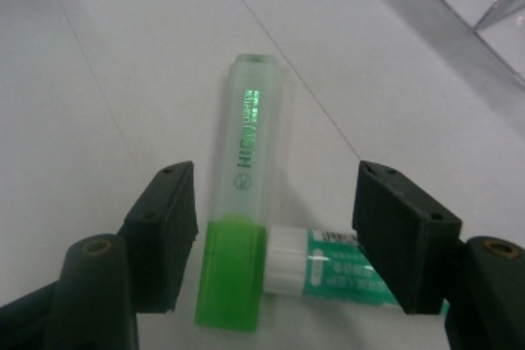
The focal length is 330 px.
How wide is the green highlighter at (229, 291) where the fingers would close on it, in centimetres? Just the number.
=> 2.1
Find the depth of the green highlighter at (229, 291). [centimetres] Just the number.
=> 12.2
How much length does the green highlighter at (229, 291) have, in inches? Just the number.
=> 4.6
